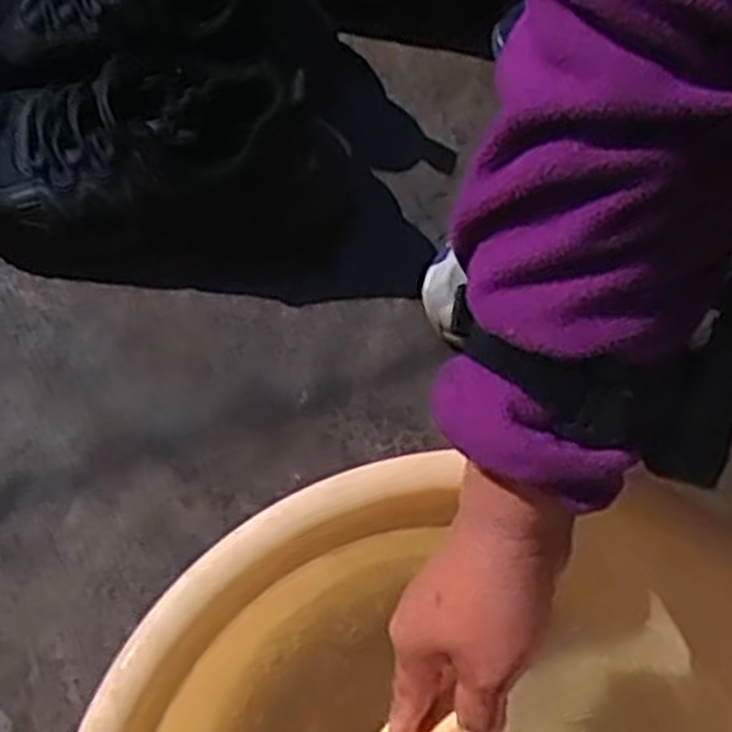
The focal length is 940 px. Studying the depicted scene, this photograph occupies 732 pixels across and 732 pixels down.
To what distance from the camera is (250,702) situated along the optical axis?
531 millimetres

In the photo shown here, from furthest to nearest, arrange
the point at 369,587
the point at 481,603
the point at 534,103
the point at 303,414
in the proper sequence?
the point at 303,414 > the point at 369,587 > the point at 481,603 > the point at 534,103

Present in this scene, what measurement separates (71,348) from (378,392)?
0.715 feet

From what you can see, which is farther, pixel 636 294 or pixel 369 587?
pixel 369 587

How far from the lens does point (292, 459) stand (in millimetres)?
619

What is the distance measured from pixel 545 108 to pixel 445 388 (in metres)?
0.12

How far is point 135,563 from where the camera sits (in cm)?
59.6

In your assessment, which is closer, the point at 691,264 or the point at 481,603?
the point at 691,264

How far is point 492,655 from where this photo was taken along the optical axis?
15.60 inches

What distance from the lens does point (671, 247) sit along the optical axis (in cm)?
32.6

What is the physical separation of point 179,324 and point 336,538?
0.24 m

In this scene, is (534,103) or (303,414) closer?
(534,103)

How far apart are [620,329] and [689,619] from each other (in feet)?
0.81

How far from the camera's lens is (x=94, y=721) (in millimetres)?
426

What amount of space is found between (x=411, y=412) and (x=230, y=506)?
134mm

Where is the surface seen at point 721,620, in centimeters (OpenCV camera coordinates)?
(18.6, 13.4, 50.5)

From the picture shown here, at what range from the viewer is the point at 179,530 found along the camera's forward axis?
60.1cm

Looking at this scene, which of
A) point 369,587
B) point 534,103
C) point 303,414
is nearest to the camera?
point 534,103

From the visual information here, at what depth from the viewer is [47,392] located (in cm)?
63.9

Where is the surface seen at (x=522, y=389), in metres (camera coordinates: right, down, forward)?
(0.059, 0.009, 0.356)

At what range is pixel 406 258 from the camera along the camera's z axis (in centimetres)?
71.2

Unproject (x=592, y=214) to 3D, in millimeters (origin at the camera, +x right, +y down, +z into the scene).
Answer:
(74, -50, 315)

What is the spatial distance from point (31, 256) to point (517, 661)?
0.45 metres
